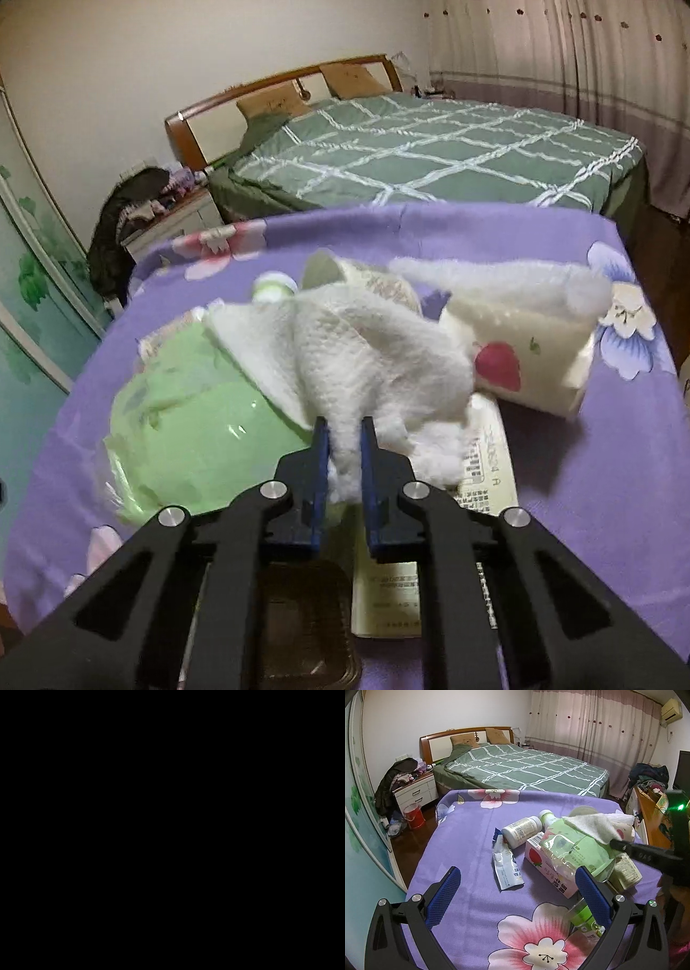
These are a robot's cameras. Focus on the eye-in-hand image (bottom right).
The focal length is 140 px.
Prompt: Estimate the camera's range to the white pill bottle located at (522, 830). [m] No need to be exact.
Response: 0.28 m

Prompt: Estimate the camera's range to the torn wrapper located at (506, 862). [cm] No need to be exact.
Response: 25 cm

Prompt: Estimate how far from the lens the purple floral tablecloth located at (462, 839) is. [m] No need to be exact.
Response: 0.31 m

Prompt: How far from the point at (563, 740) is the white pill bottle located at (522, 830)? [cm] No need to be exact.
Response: 314 cm

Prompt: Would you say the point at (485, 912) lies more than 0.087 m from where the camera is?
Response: yes

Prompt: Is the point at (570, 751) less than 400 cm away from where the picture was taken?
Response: yes

